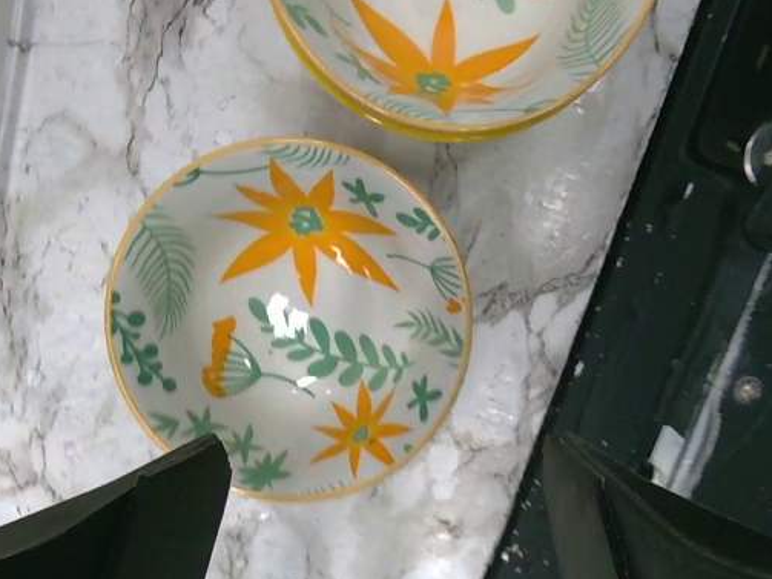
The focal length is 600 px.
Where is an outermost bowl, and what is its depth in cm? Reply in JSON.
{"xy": [290, 314], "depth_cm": 24.3}
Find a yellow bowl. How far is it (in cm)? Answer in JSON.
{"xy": [441, 68], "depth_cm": 21.5}
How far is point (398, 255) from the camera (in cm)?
22.5
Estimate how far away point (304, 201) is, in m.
0.221
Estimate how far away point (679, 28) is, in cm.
23.8
